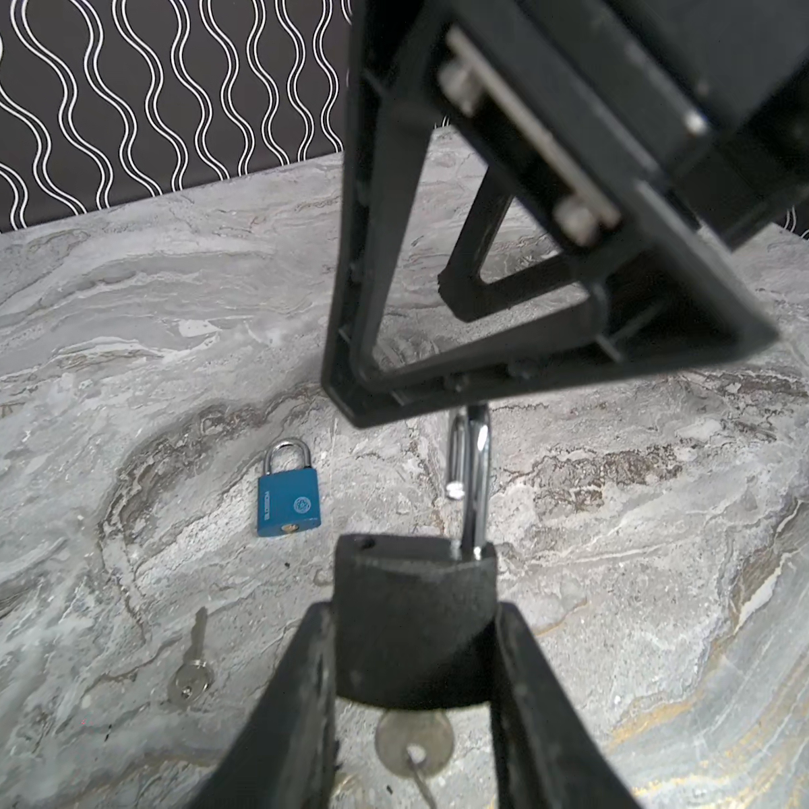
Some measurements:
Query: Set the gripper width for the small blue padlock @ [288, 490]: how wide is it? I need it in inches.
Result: 1.5 in
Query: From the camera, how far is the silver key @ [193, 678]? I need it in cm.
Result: 23.2 cm
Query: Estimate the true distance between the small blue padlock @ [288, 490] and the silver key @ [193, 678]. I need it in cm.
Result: 10.0 cm
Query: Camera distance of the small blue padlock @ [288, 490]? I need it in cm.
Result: 28.5 cm
